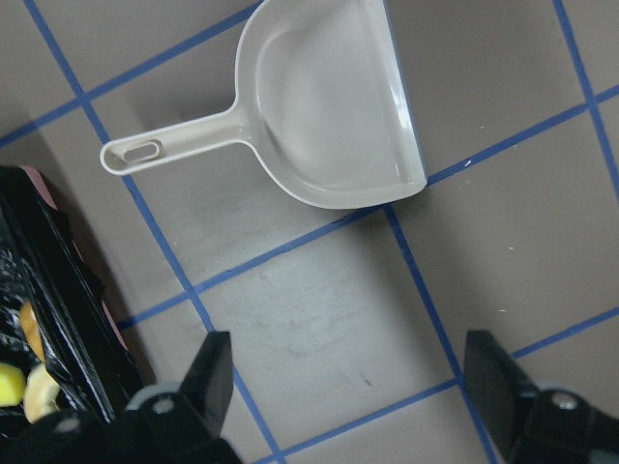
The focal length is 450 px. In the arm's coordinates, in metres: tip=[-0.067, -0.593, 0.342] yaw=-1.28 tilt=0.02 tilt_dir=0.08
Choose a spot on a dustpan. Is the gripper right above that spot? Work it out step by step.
Dustpan: pixel (321, 111)
Going straight down, the gripper lands at: (333, 210)
Gap right in the image ≈ -0.012 m
Gap up in the image ≈ 0.104 m
Image right, in the arm's axes = (cos(yaw), sin(yaw)) = (cos(-1.28), sin(-1.28)) = (0.287, -0.958)
Image up, in the arm's axes = (-sin(yaw), cos(yaw)) = (0.958, 0.287)
Move = gap right * image right + gap up * image up = -0.012 * (0.287, -0.958) + 0.104 * (0.958, 0.287) = (0.096, 0.041) m
Goal = tip + move = (-0.067, -0.593) + (0.096, 0.041) = (0.029, -0.552) m
Length of the move = sqrt(0.096^2 + 0.041^2) = 0.104 m
Lined up (within 0.02 m)? 0.104 >= 0.02, so no
